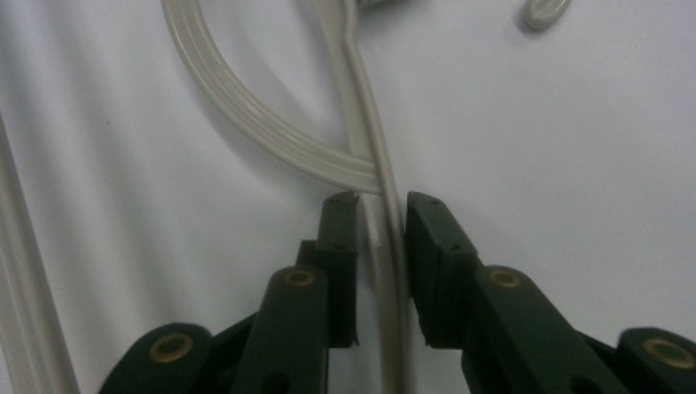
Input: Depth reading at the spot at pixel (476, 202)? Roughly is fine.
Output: 5 inches
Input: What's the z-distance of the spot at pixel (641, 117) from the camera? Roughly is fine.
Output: 5 inches
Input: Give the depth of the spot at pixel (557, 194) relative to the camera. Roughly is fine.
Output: 5 inches
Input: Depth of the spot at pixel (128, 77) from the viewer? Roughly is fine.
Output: 5 inches
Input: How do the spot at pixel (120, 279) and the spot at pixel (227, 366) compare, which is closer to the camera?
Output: the spot at pixel (227, 366)
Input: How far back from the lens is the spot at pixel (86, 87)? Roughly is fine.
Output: 5 inches
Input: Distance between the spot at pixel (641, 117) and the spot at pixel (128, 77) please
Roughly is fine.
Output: 7 inches
